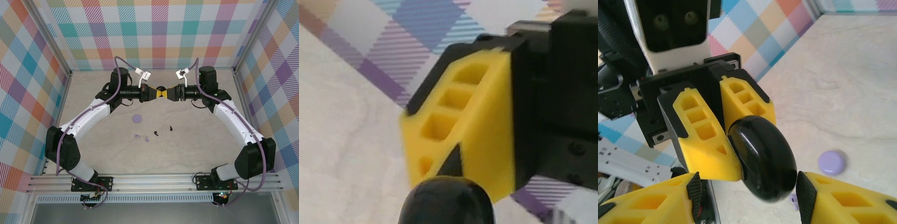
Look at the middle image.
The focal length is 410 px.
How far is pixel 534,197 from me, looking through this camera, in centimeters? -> 76.7 cm.
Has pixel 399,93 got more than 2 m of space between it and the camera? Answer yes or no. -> No.
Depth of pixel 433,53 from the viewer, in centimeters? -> 70.8 cm.
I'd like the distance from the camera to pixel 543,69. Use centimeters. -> 16.4 cm.
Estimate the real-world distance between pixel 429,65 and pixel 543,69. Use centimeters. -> 56.3 cm.
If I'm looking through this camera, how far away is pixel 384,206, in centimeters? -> 50.6 cm.
